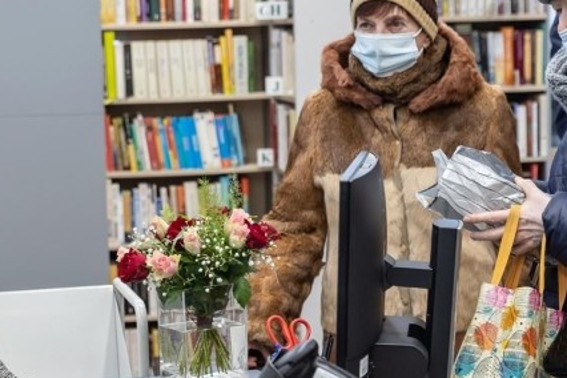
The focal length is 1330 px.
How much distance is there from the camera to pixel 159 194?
6.02 meters

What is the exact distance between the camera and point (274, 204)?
127 inches

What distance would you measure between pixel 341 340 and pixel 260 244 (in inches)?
26.2

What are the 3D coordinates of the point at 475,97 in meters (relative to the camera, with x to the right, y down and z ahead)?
(0.44, -0.21, 3.08)

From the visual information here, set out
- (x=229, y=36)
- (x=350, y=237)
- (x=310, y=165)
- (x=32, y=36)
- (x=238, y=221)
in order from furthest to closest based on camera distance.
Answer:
(x=229, y=36)
(x=32, y=36)
(x=310, y=165)
(x=238, y=221)
(x=350, y=237)

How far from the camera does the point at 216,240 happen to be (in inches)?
103

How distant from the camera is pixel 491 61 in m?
6.15

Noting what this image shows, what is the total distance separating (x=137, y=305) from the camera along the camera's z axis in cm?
300

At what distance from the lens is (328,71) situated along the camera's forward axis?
315 cm

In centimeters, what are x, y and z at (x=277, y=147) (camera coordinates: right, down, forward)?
(-3, -18, 581)

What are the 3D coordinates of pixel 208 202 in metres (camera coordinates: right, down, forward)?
(-0.15, 0.03, 2.70)

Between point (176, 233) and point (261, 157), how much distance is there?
3.33m

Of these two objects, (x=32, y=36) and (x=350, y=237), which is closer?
(x=350, y=237)

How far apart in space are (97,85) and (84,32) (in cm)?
19

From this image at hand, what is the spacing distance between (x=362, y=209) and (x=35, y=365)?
1611 mm

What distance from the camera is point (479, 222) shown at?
91.3 inches

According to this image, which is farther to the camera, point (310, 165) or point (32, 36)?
point (32, 36)

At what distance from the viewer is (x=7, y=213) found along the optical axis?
4456 mm

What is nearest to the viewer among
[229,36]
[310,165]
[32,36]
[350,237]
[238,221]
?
[350,237]

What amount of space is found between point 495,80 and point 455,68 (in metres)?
3.19

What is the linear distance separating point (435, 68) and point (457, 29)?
10.1ft

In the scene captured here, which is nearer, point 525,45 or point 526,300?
point 526,300

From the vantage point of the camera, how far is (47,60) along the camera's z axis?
4.53 metres
